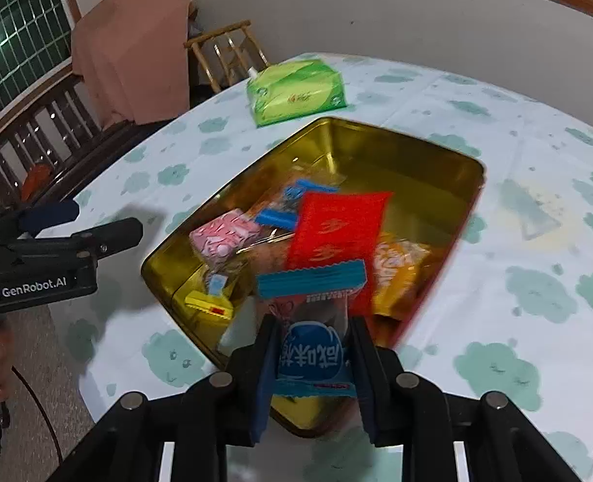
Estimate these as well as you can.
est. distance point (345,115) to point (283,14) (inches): 54.1
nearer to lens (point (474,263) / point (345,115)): point (474,263)
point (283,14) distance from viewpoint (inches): 50.0
